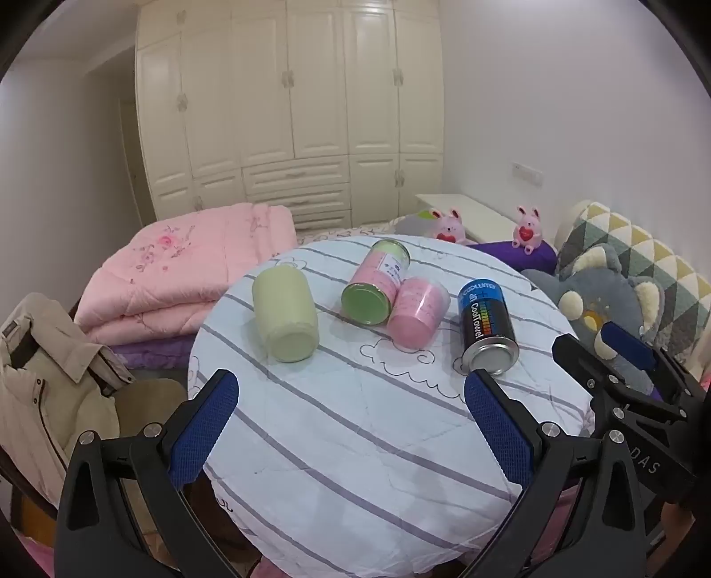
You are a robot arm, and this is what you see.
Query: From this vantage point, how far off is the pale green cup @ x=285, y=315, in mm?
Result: ~294 mm.
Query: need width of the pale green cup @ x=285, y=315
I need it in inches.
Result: ~3 in.
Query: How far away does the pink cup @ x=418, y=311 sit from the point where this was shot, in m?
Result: ~0.30 m.
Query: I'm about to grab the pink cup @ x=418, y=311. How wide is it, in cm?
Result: ~6 cm.
